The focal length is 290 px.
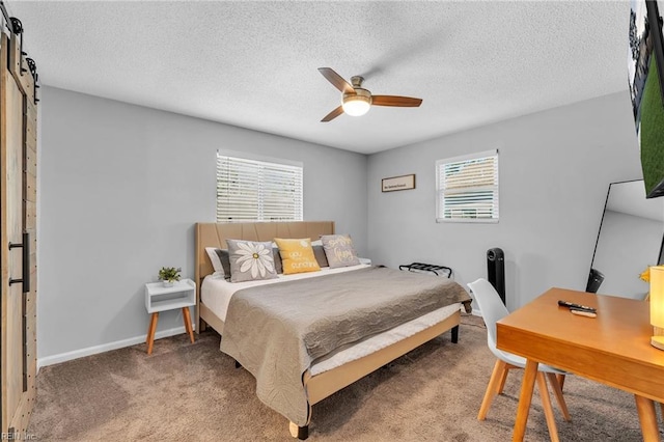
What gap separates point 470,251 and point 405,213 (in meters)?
1.19

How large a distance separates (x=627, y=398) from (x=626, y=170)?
205cm

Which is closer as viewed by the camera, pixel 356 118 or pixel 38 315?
pixel 38 315

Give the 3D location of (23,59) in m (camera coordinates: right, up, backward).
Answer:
(-1.81, 0.95, -1.71)

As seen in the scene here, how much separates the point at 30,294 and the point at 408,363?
9.38 ft

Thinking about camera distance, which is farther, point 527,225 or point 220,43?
point 527,225

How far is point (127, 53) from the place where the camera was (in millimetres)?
2137

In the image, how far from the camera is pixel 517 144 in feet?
11.6

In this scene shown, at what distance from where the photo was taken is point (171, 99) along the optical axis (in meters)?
2.91

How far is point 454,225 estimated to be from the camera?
4117 mm

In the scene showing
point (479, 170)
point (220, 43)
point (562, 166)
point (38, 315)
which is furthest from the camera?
point (479, 170)

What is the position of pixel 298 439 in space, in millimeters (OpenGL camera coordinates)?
(-196, -1269, -1690)

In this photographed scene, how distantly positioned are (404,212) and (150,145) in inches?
142

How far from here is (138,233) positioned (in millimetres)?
3061

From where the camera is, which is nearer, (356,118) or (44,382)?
(44,382)

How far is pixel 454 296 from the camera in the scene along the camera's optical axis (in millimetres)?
2887

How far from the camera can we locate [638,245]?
2.55m

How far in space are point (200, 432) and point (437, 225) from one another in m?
3.68

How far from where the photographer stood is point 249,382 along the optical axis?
229 cm

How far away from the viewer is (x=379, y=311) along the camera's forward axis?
2.19 m

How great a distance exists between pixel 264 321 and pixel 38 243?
2231 mm

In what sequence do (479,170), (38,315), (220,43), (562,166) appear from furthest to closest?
(479,170), (562,166), (38,315), (220,43)

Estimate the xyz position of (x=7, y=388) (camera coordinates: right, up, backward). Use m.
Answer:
(-1.48, -0.77, -1.33)
